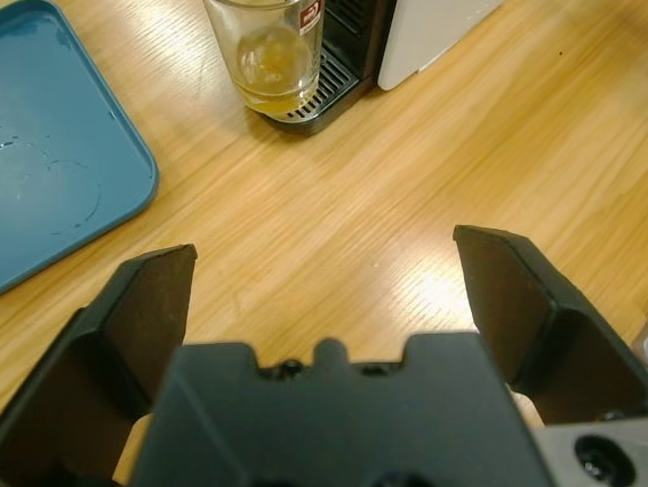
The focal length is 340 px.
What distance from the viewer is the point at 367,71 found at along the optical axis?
269 millimetres

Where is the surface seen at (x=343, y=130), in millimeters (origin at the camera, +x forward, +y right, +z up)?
(288, 16, 92)

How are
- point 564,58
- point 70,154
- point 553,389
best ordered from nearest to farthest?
point 553,389, point 70,154, point 564,58

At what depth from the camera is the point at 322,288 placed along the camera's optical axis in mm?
246

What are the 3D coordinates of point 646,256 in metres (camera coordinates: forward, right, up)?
(0.266, 0.257, -0.010)

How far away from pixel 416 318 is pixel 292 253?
0.338 feet

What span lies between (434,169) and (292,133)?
0.388ft

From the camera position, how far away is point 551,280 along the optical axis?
7.9cm

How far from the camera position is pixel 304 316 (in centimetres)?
23.9

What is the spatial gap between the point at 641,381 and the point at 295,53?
219 millimetres

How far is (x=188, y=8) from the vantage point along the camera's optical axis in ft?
1.045

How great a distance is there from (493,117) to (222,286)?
264 millimetres

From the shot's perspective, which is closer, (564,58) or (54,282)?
(54,282)

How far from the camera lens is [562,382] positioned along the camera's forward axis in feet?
0.246

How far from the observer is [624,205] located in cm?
28.0

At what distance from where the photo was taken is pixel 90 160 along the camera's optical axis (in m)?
0.266

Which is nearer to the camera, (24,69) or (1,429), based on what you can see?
(1,429)

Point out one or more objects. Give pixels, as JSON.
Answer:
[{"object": "glass", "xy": [264, 37]}]
